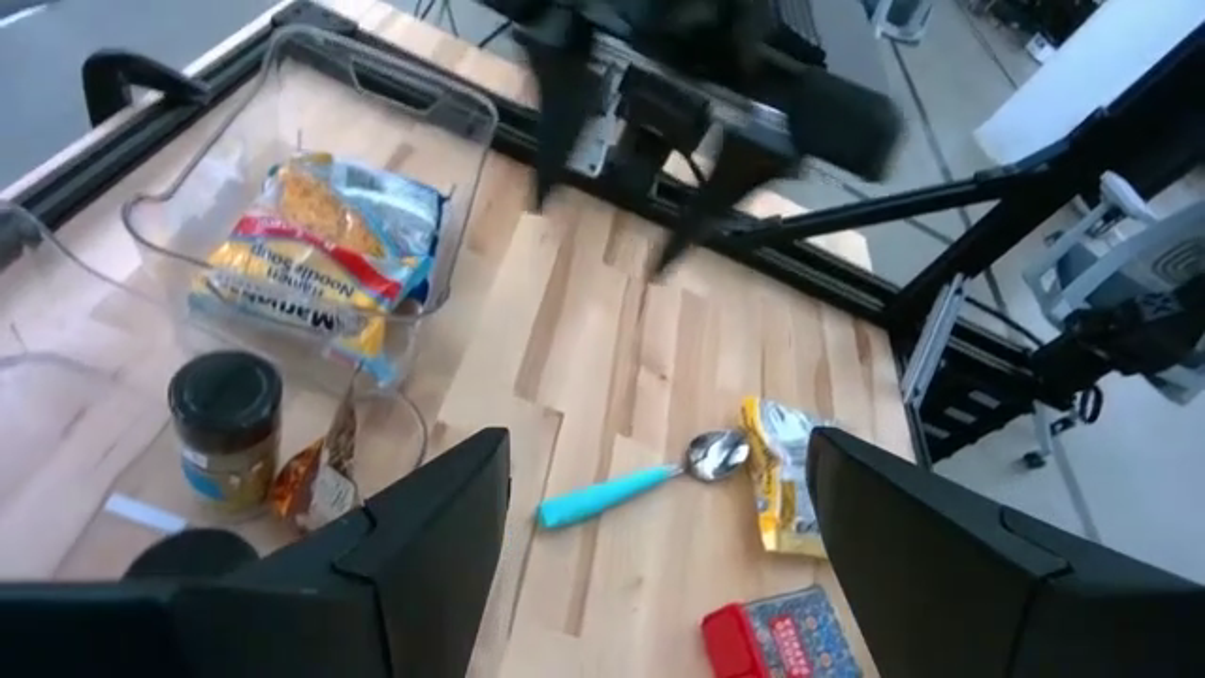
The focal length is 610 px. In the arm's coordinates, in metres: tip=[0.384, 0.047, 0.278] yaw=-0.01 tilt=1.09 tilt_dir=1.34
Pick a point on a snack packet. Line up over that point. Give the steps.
Snack packet: pixel (776, 424)
Spot straight below the gripper: below the image
Gap right in the image ≈ 0.244 m
Gap up in the image ≈ 0.213 m
Image right, in the arm's axes = (cos(yaw), sin(yaw)) = (cos(-0.01), sin(-0.01)) = (1.000, -0.010)
Image up, in the arm's axes = (-sin(yaw), cos(yaw)) = (0.010, 1.000)
Move = gap right × image right + gap up × image up = 0.244 × (1.000, -0.010) + 0.213 × (0.010, 1.000) = (0.246, 0.211) m
Goal = tip + move = (0.384, 0.047) + (0.246, 0.211) = (0.630, 0.258) m
Distance to move = √(0.246² + 0.211²) = 0.324 m
Lined up before moving (within 0.02 m)? 0.324 ≥ 0.02, so no
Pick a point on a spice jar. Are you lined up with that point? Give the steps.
Spice jar: pixel (223, 388)
Spot straight below the gripper: below the image
Gap right in the image ≈ -0.121 m
Gap up in the image ≈ 0.103 m
Image right, in the arm's axes = (cos(yaw), sin(yaw)) = (cos(-0.01), sin(-0.01)) = (1.000, -0.010)
Image up, in the arm's axes = (-sin(yaw), cos(yaw)) = (0.010, 1.000)
Move = gap right × image right + gap up × image up = -0.121 × (1.000, -0.010) + 0.103 × (0.010, 1.000) = (-0.120, 0.104) m
Goal = tip + move = (0.384, 0.047) + (-0.120, 0.104) = (0.264, 0.151) m
Distance to move = √((-0.120)² + 0.104²) = 0.159 m
Lined up (within 0.02 m)? 0.159 ≥ 0.02, so no
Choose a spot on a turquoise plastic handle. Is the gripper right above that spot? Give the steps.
Turquoise plastic handle: pixel (567, 509)
Spot straight below the gripper: below the image
Gap right in the image ≈ 0.075 m
Gap up in the image ≈ 0.122 m
Image right, in the arm's axes = (cos(yaw), sin(yaw)) = (cos(-0.01), sin(-0.01)) = (1.000, -0.010)
Image up, in the arm's axes = (-sin(yaw), cos(yaw)) = (0.010, 1.000)
Move = gap right × image right + gap up × image up = 0.075 × (1.000, -0.010) + 0.122 × (0.010, 1.000) = (0.076, 0.121) m
Goal = tip + move = (0.384, 0.047) + (0.076, 0.121) = (0.460, 0.168) m
Distance to move = √(0.076² + 0.121²) = 0.143 m
Lined up (within 0.02 m)? 0.143 ≥ 0.02, so no
